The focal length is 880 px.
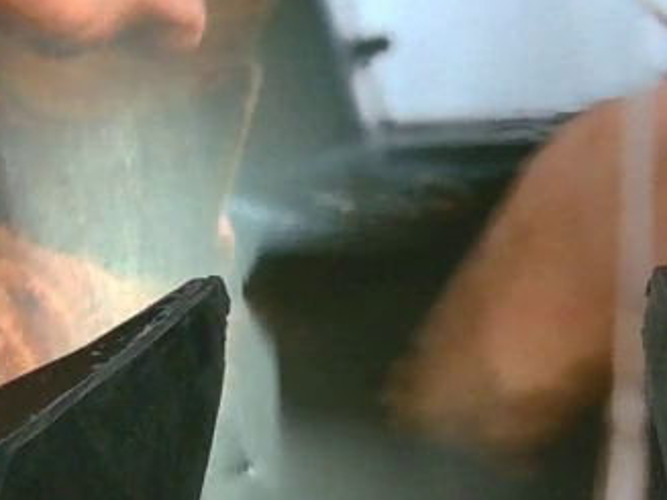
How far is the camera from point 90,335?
0.179m

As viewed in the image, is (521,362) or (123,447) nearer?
(123,447)

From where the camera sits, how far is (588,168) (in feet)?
0.494

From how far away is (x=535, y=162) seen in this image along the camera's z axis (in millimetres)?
153

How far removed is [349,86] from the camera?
0.520 feet

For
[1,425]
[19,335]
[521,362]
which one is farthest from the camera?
[19,335]

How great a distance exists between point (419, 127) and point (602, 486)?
0.073m

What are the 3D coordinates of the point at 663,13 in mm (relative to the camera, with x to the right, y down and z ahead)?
(56, -40, 143)

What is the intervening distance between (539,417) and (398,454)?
2.7 cm

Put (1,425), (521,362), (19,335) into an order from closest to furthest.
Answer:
(1,425) → (521,362) → (19,335)

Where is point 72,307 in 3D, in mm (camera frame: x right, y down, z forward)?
(-50, 11, 179)

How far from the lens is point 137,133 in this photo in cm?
17.1

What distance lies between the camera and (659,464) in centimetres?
15.6

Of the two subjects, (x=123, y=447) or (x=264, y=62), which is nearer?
(x=123, y=447)

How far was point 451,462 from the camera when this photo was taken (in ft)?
0.543

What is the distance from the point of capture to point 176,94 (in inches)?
6.59

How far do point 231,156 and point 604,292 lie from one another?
2.86 inches

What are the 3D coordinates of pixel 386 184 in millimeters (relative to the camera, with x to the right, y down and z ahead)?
(10, -12, 160)

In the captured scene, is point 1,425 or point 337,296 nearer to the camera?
point 1,425

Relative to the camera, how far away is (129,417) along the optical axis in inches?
4.21

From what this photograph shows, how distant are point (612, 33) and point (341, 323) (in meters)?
0.072

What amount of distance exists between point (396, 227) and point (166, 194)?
0.044 meters

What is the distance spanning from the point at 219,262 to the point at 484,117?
2.24 inches
